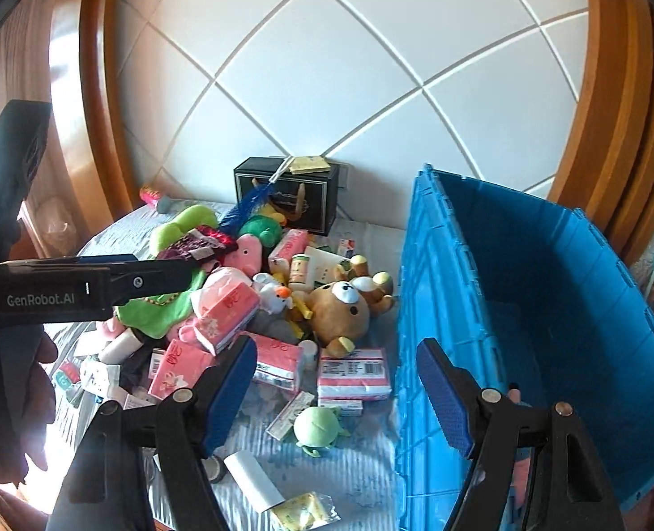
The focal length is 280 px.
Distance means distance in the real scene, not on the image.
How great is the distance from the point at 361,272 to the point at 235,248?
0.276m

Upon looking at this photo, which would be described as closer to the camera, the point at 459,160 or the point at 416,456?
the point at 416,456

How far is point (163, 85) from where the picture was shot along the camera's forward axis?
0.673 meters

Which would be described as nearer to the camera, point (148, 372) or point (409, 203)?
point (148, 372)

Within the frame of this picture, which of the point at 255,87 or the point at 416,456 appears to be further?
the point at 255,87

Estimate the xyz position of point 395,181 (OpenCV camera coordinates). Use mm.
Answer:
(202, -248, 767)

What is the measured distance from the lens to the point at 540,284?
1.752 feet

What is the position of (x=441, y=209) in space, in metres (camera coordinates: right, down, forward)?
(0.157, -0.078, 0.351)

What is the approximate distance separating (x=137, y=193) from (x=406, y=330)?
1.149m

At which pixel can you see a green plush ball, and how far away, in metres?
(317, 427), 0.359 metres

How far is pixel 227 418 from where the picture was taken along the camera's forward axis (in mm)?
82

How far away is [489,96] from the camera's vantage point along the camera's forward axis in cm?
53.1

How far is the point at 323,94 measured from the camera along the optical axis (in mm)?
646

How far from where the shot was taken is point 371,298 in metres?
0.508

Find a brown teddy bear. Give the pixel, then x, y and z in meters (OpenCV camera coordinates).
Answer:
(339, 311), at (0.022, 0.077, 0.459)

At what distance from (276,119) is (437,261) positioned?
0.660 m

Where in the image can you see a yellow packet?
(304,514)

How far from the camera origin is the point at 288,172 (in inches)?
27.31

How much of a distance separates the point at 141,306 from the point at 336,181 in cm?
59.0

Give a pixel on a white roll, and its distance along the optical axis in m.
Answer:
[254,481], 0.297 m

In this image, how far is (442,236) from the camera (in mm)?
312

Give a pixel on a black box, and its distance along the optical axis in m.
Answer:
(286,194), 0.723 m
